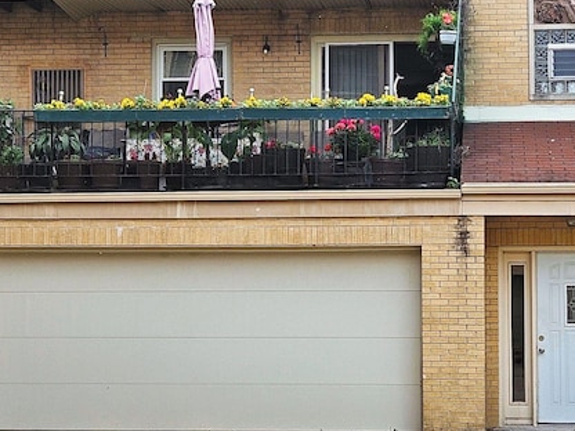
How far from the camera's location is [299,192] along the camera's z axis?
1404 cm

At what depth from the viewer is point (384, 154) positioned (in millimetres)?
14273

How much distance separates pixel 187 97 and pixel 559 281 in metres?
5.10

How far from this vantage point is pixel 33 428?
48.0 feet

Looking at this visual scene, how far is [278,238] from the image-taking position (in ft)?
46.6

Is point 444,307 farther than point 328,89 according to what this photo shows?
No

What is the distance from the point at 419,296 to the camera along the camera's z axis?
14198 millimetres

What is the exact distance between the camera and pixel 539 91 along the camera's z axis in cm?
1573

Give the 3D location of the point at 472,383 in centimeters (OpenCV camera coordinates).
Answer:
(206, 187, 1376)

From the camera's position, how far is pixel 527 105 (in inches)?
617

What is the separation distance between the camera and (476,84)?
15771mm

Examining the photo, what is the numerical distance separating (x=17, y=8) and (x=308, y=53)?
3.99m

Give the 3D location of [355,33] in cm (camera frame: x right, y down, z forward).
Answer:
(90, -239, 1630)

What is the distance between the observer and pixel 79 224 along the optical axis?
1444 centimetres

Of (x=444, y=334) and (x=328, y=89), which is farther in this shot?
(x=328, y=89)

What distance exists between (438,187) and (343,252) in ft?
4.47

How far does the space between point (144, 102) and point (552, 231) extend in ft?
16.9

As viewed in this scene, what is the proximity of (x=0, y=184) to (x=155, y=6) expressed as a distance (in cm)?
335

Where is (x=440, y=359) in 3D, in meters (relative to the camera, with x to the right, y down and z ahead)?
(1.71, 1.62, 13.82)

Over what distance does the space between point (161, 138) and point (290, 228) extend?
186 centimetres

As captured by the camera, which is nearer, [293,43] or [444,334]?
[444,334]
